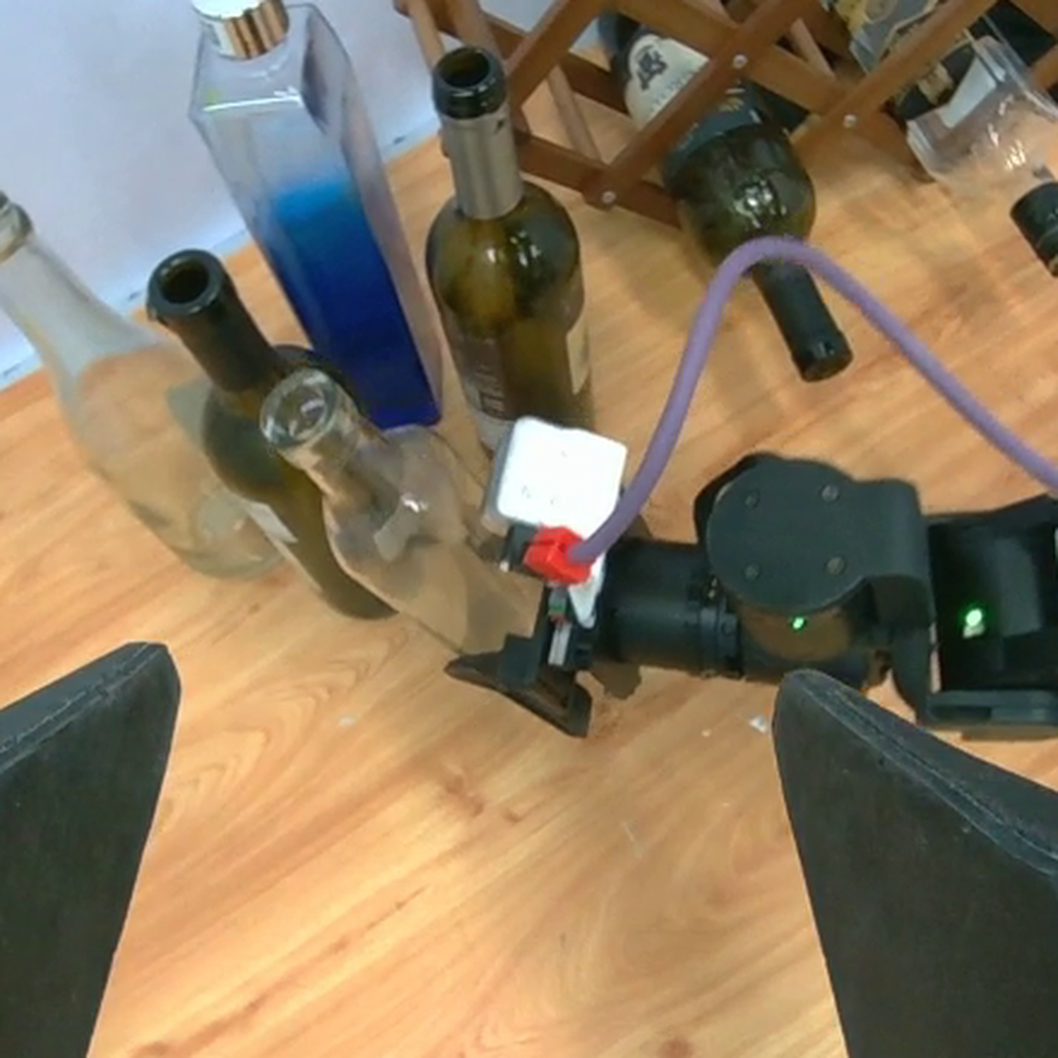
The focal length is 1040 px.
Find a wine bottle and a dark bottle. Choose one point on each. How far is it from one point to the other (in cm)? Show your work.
Wine bottle: at (402, 527), depth ≈ 39.5 cm
Dark bottle: at (503, 268), depth ≈ 47.1 cm
Difference in the image plane ≈ 12.6 cm
Depth difference = 47.1 - 39.5 = 7.6 cm
Distance = √(difference in the image plane² + depth difference²) = √(12.6² + 7.6²) = 14.7 cm
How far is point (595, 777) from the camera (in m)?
0.573
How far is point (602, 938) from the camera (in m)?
0.540
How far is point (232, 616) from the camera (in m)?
0.641
